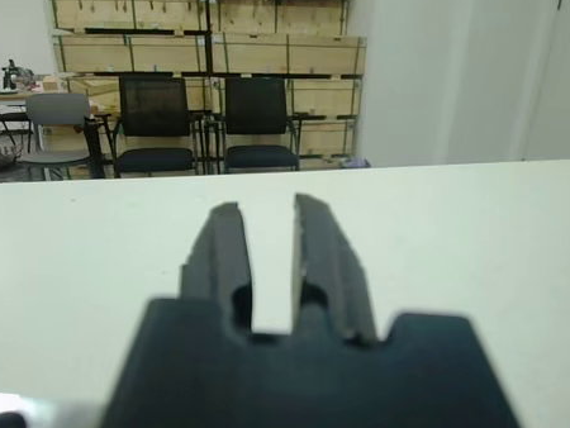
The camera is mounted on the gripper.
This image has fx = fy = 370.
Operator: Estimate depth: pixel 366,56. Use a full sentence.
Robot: Pixel 366,56 sits 2.637 m from the camera.
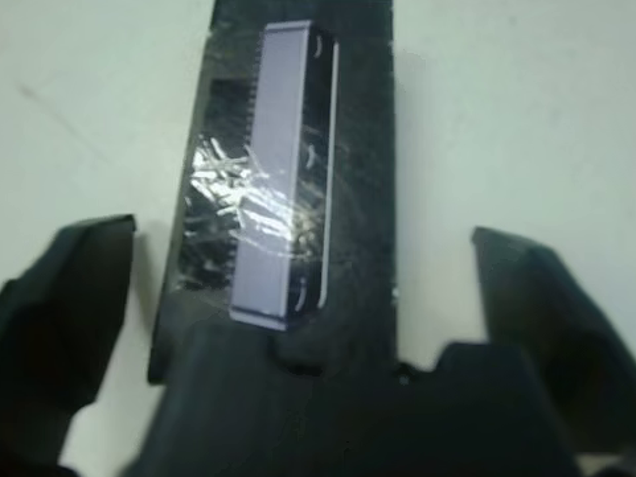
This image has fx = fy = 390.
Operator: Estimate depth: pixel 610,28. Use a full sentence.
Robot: Pixel 610,28 sits 0.150 m from the camera.
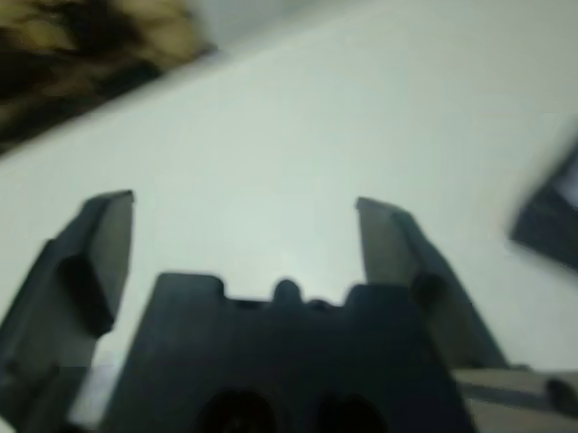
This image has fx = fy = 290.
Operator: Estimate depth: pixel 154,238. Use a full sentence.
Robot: Pixel 154,238 sits 0.248 m from the camera.
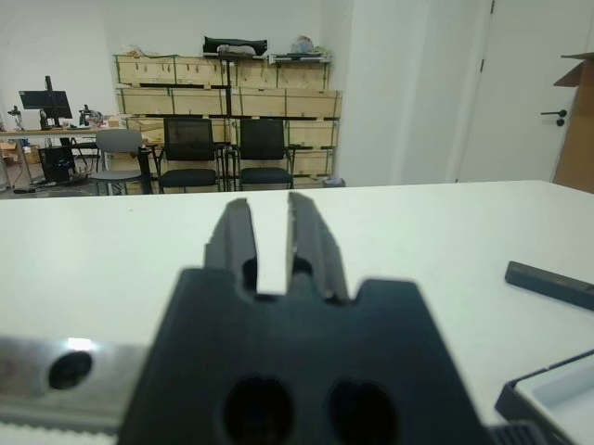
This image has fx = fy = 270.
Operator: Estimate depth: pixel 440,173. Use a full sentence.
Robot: Pixel 440,173 sits 2.462 m from the camera.
